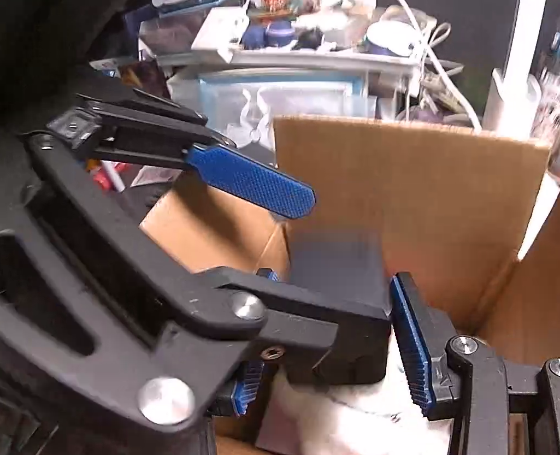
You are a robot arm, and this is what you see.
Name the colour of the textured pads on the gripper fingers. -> Blue
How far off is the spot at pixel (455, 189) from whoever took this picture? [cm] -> 15.5
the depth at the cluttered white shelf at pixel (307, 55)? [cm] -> 29.6
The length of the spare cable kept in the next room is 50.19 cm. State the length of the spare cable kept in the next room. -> 50.19 cm
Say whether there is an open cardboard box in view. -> Yes, there is.
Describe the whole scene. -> Black gripper fingers with textured pads reach over an open cardboard box, with a blurry dark block between them. Something white and soft-looking lies in the bottom of the box. Behind it is a cluttered area with a shelf, assorted items and white cables.
